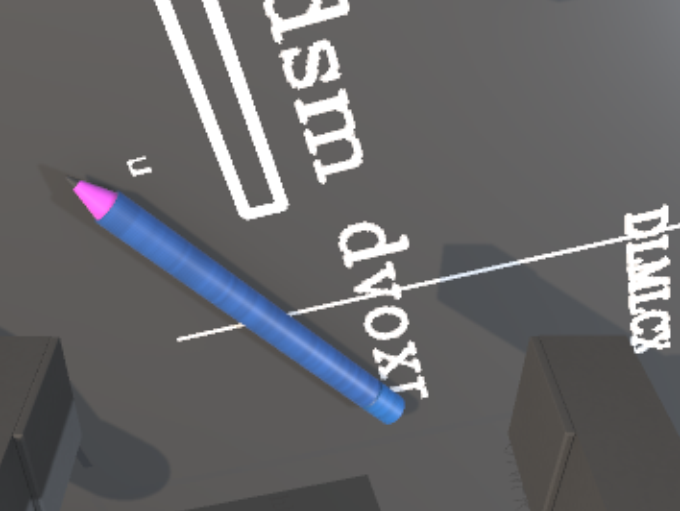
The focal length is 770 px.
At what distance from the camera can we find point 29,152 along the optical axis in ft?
0.646

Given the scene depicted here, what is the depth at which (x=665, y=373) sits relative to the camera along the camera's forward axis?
0.259 meters

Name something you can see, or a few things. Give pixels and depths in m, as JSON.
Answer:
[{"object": "pen", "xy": [237, 298], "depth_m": 0.218}]

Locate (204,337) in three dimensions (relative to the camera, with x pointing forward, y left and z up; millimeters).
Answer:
(239, 42, -25)

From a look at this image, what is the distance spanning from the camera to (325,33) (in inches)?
7.19

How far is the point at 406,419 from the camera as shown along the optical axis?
266 millimetres

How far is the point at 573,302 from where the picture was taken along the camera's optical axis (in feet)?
0.782

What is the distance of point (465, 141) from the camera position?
20.3 centimetres

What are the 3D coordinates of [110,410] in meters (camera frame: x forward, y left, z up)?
(0.256, 0.077, -0.051)

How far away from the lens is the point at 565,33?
0.186 metres

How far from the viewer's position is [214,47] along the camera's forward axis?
0.600ft
